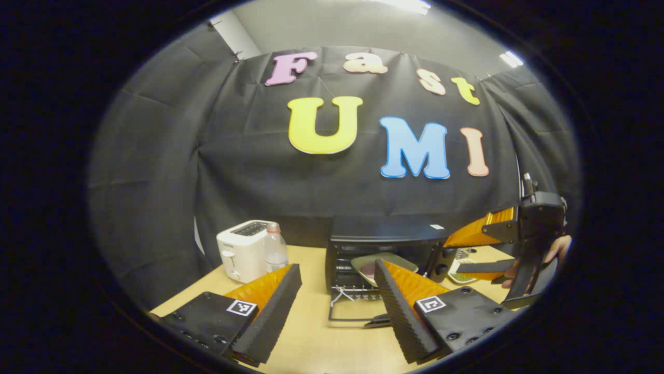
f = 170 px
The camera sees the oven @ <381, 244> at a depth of 14 inches.
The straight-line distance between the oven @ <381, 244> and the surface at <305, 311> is 11 inches.
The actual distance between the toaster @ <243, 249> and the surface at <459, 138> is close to 43 inches.
